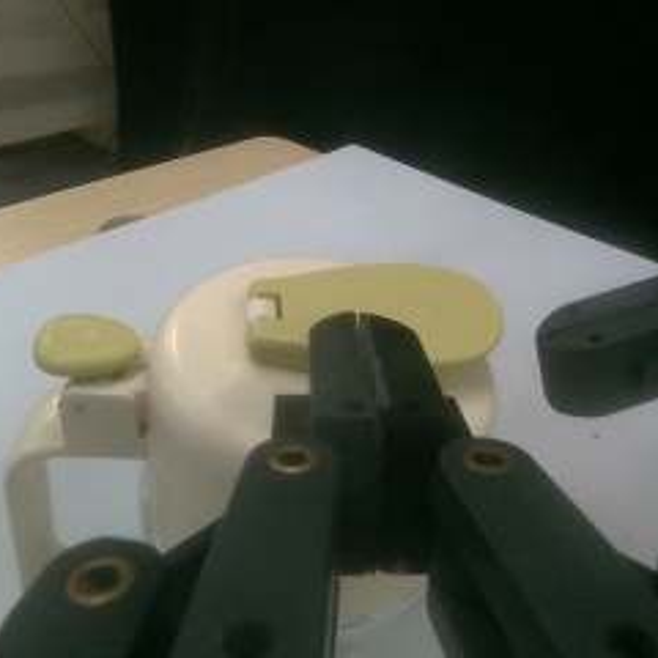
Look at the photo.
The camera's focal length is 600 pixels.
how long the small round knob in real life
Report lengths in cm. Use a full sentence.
At its longest, the small round knob measures roughly 2 cm.
